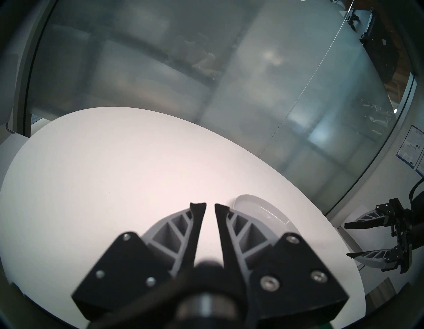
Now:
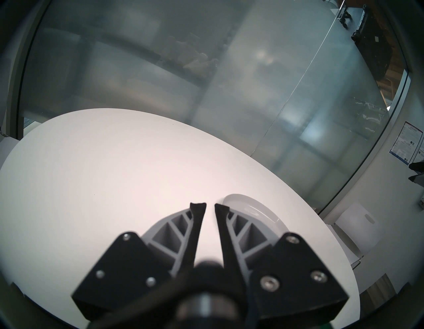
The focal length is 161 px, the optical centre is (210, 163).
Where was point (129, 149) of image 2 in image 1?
[139, 148]
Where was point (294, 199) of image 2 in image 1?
[302, 201]
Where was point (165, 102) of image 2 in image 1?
[173, 101]
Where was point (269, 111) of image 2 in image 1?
[277, 111]
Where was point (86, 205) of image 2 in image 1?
[97, 203]
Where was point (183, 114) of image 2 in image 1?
[192, 114]
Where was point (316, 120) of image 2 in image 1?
[324, 122]
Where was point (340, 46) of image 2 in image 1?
[348, 48]
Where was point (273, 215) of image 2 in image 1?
[282, 217]
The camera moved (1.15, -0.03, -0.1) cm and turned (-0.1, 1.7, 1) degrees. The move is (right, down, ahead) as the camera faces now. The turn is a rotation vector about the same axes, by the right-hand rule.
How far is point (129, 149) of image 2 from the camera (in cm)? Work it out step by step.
Same point in image 1: (139, 148)
Lens distortion: small
Corrected for the turn = (139, 148) rotated by (0.1, -1.7, -1) degrees = (133, 149)
Parallax in x = 133 - 129 = 4 px, too small to triangulate
Estimated depth: about 35.3 cm
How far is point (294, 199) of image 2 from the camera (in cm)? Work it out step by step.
Same point in image 1: (302, 201)
Lens distortion: small
Corrected for the turn = (302, 201) rotated by (0.1, -1.7, -1) degrees = (296, 199)
Parallax in x = 296 - 294 = 2 px, too small to triangulate
Estimated depth: about 62.0 cm
